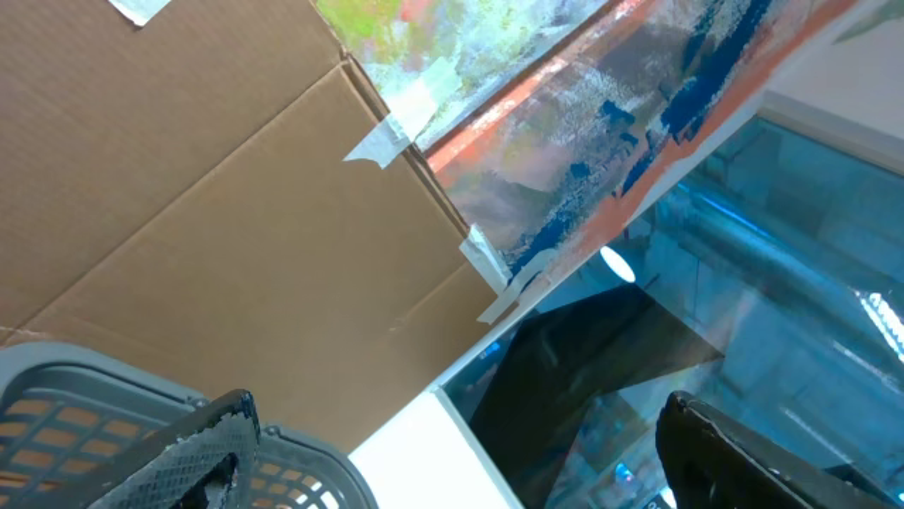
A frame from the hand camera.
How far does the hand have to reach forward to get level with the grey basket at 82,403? about 200 millimetres
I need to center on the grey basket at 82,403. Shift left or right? left
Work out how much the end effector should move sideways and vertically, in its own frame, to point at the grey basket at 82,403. left 295 millimetres and down 192 millimetres
